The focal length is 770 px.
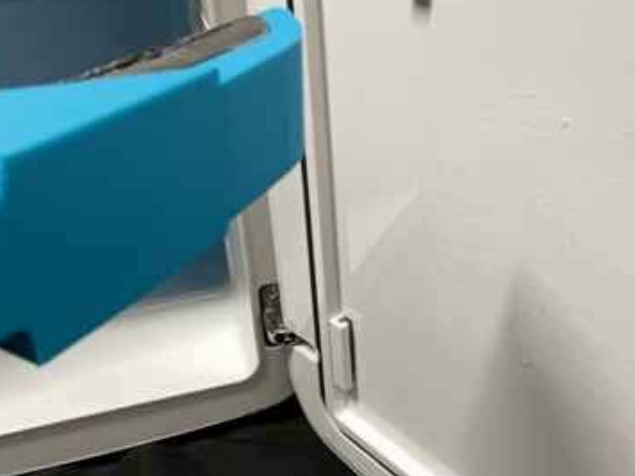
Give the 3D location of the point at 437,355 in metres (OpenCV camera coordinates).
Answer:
(0.043, 0.042, 0.280)

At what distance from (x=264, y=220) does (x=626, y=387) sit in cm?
16.9

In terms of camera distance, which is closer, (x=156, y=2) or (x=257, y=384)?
(x=257, y=384)

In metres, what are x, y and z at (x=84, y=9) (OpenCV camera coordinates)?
(-0.142, -0.140, 0.468)

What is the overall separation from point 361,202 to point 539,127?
90mm

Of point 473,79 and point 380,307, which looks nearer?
point 473,79

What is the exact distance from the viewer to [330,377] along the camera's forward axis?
1.101ft

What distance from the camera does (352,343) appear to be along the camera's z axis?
1.058 feet

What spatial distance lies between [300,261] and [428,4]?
135mm

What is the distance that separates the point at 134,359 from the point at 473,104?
246 millimetres

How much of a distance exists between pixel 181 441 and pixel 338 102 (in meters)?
0.20

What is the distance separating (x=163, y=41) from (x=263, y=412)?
0.24m

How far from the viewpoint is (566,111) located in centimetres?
19.7

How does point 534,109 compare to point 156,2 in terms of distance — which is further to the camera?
point 156,2

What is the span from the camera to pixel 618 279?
203 mm

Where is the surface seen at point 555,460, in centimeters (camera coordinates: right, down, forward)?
(7.4, 6.9, 25.0)

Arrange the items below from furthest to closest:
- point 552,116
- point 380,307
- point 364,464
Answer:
point 364,464 → point 380,307 → point 552,116

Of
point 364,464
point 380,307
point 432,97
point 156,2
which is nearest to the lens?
point 432,97

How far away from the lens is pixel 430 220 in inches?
10.06

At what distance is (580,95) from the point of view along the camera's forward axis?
192mm

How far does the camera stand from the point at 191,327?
415 millimetres

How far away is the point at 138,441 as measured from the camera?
0.38 m

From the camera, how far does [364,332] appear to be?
313 millimetres
